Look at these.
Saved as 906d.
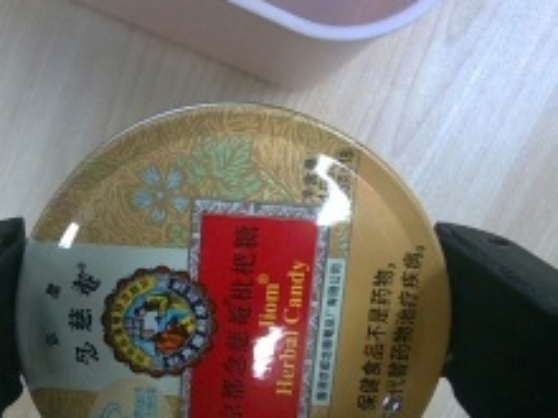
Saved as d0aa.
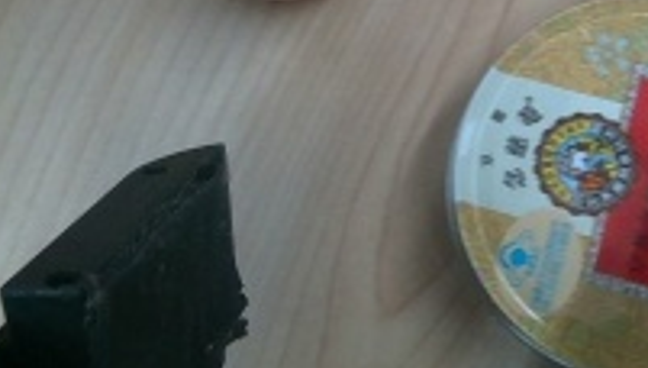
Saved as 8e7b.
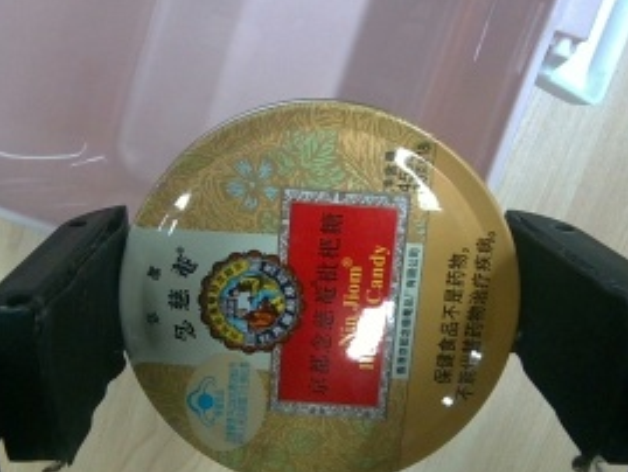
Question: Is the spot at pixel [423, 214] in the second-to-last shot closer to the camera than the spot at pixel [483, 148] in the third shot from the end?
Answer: Yes

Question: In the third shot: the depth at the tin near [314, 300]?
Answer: 87 millimeters

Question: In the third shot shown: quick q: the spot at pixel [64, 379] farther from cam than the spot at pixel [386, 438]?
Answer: No

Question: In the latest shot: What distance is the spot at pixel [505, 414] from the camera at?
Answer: 276 millimeters

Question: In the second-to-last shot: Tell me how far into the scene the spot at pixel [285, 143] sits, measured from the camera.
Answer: 153 millimeters

